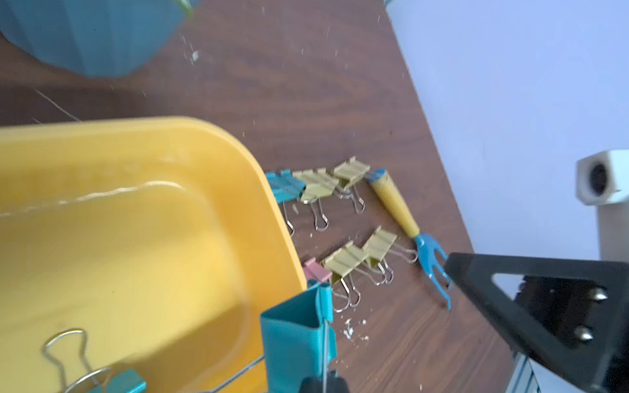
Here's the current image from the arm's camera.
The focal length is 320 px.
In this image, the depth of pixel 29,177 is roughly 0.168 meters.
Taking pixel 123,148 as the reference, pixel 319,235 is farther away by 0.159 meters.
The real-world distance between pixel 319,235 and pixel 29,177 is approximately 0.237 meters.
